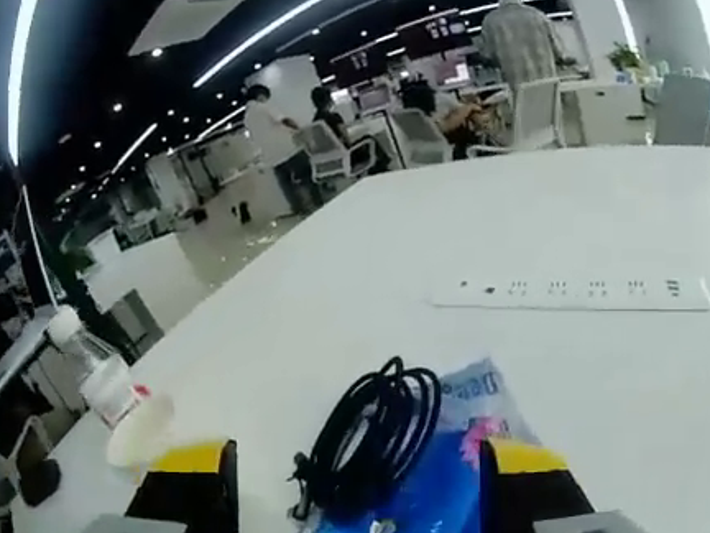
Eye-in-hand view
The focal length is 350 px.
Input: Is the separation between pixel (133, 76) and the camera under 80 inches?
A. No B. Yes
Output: A
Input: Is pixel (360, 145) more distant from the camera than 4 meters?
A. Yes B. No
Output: B
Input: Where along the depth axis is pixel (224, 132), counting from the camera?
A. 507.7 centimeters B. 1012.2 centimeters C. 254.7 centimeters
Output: A
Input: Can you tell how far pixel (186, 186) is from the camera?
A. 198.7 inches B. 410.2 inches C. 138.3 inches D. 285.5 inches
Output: A
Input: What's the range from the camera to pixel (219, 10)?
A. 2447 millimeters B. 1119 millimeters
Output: A
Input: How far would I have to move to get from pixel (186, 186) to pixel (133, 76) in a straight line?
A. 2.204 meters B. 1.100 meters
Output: A
